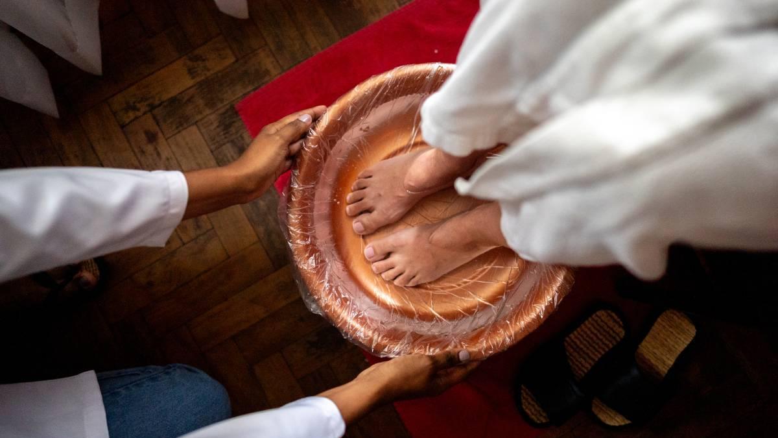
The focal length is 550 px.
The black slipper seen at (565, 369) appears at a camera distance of 83.7 centimeters.
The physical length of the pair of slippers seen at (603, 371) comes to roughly 28.7 centimeters.
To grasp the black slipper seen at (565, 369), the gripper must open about 10.0 centimeters.
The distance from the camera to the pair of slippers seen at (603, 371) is 84.4 centimeters.
